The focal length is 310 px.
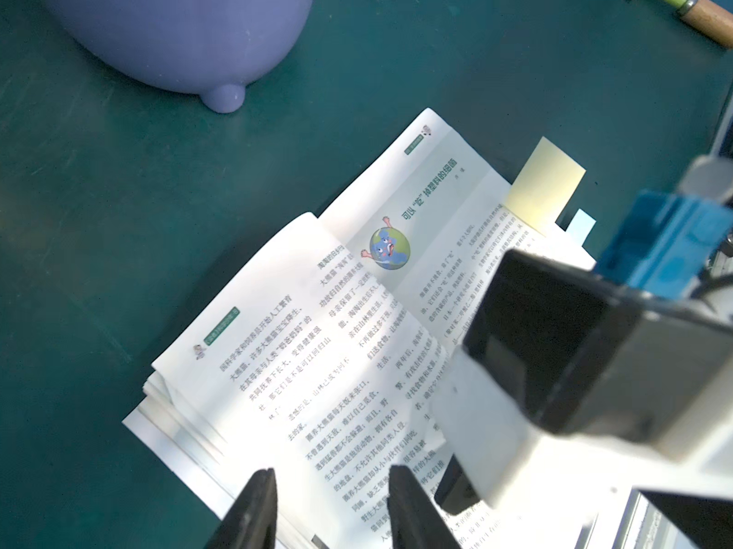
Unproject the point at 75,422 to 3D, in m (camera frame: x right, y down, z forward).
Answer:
(-0.178, 0.084, 0.167)

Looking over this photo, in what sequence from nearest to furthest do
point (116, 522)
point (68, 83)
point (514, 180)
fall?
point (116, 522), point (68, 83), point (514, 180)

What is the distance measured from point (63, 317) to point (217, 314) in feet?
0.337

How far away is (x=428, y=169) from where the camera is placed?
0.277 metres

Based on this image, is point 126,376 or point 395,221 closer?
point 126,376

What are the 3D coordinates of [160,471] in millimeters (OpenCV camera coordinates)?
(-128, 114, 175)

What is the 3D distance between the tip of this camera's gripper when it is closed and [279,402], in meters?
0.096

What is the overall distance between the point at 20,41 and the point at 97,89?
2.44 inches

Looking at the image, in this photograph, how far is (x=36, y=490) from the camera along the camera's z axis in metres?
0.155

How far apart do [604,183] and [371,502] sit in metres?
0.355

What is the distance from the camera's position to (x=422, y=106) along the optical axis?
294mm

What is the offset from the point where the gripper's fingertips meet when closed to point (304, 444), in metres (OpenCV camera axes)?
(-0.028, 0.043, 0.086)

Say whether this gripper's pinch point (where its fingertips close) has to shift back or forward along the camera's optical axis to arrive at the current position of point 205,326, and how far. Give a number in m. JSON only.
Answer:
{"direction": "forward", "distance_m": 0.084}

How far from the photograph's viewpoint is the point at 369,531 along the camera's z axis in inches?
7.40

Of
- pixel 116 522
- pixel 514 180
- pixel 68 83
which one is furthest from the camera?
pixel 514 180

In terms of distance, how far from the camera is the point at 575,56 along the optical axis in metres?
0.374

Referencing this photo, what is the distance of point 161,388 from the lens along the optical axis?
0.568 ft

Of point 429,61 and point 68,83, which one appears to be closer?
point 68,83

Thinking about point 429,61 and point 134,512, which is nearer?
point 134,512

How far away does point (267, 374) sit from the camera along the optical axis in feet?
0.584

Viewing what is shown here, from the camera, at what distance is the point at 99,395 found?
174 millimetres

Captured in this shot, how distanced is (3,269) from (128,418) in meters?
0.121

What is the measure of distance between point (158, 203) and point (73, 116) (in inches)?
3.39

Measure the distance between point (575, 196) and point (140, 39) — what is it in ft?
1.223

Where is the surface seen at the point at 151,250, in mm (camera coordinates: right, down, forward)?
(-151, -16, 200)

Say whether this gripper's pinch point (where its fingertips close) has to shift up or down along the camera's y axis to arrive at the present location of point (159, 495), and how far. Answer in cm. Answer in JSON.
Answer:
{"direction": "down", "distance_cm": 7.4}

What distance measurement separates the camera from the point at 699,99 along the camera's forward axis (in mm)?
418
